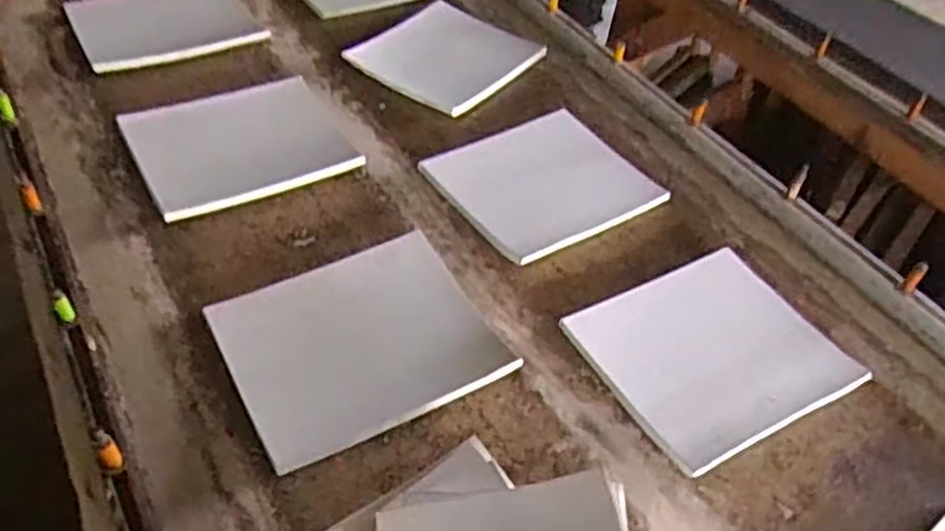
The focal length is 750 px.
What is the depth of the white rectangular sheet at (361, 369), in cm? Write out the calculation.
Opposite edges: (239, 397), (466, 296)
Physical size ≈ 27.3 cm
Size in pixels = sqrt((466 - 239)^2 + (397 - 296)^2) = 248 px
Distance from the camera = focal length * physical size / size in pixels = 750 * 27.3 / 248 = 82.6 cm
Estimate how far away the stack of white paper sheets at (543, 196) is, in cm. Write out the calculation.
Opposite edges: (419, 163), (669, 197)
Physical size ≈ 35.2 cm
Size in pixels = sqrt((669 - 419)^2 + (197 - 163)^2) = 252 px
Distance from the camera = focal length * physical size / size in pixels = 750 * 35.2 / 252 = 104.8 cm
